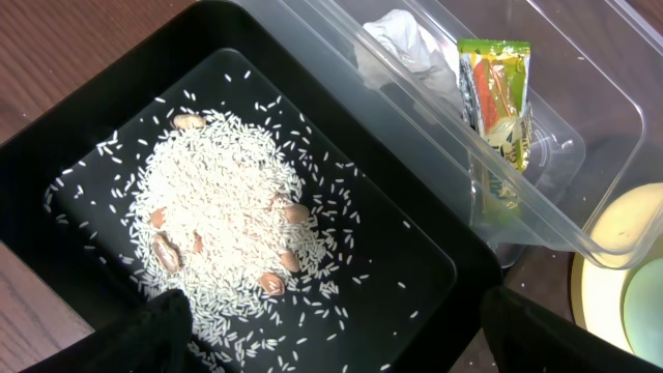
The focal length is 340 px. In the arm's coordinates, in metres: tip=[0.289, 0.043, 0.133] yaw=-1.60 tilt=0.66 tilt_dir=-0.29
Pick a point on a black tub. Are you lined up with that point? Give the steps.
Black tub: pixel (212, 42)
Going straight down, the gripper lands at: (293, 272)
Gap right in the picture ≈ -0.063 m
Gap up in the picture ≈ 0.159 m
Picture right, in the arm's axes = (cos(yaw), sin(yaw)) = (cos(-1.60), sin(-1.60)) = (-0.029, -1.000)
Picture up, in the arm's axes = (-sin(yaw), cos(yaw)) = (1.000, -0.029)
Move = gap right × picture right + gap up × picture up = -0.063 × (-0.029, -1.000) + 0.159 × (1.000, -0.029) = (0.161, 0.058) m
Goal = tip + move = (0.289, 0.043) + (0.161, 0.058) = (0.450, 0.101) m
Distance to move = √(0.161² + 0.058²) = 0.171 m
Lined up (within 0.02 m)? 0.171 ≥ 0.02, so no
